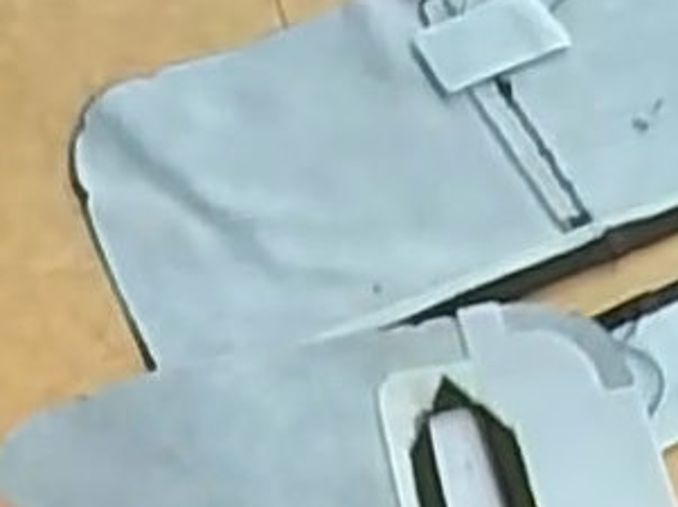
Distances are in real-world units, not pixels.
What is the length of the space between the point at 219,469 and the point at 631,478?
0.079m

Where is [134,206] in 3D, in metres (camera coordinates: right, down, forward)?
(-0.043, -0.010, 0.325)

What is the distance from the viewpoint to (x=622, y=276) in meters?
0.311

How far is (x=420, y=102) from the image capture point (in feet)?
1.104

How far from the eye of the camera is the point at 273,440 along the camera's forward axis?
0.289 meters

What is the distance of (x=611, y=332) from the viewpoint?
0.990ft

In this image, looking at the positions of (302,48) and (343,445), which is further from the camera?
(302,48)

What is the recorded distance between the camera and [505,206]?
1.054 ft

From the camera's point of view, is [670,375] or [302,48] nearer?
[670,375]

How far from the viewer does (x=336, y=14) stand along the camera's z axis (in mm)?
351

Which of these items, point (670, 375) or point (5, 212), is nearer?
point (670, 375)

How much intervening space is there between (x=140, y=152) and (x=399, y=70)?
0.198 feet

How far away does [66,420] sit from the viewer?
0.966 feet

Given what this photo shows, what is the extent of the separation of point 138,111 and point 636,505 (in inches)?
5.52

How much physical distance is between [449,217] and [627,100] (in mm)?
50

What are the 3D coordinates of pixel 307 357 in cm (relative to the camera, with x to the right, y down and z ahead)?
(-0.6, 2.1, 29.9)

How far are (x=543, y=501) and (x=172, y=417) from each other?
0.074m

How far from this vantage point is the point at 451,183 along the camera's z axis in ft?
1.068

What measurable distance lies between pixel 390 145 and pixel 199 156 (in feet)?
0.137

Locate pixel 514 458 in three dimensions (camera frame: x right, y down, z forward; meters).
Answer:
(0.034, 0.040, 0.289)

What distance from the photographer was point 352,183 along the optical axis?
32.5 centimetres
